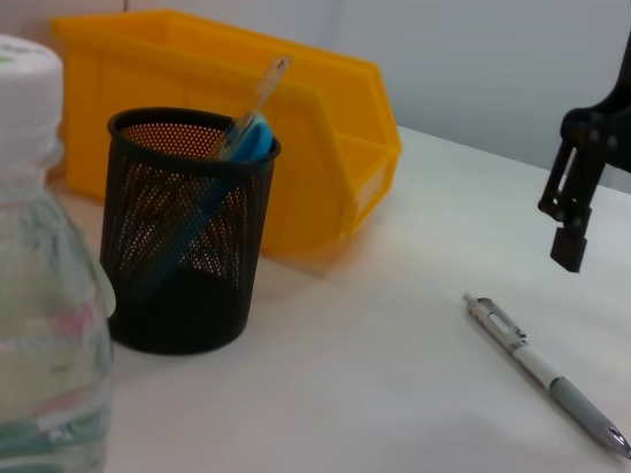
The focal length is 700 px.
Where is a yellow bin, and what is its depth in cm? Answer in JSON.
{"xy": [328, 114], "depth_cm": 42.3}
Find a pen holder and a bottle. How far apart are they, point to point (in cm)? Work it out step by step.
Pen holder: at (185, 211), depth ≈ 32.0 cm
Bottle: at (54, 338), depth ≈ 13.7 cm
Gap in the image plane ≈ 3.0 cm
Depth gap = 32.0 - 13.7 = 18.3 cm
Distance = √(gap in the image plane² + depth gap²) = √(3.0² + 18.3²) = 18.5 cm
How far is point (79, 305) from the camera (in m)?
0.14
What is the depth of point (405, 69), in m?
0.92
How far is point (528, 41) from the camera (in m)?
0.88
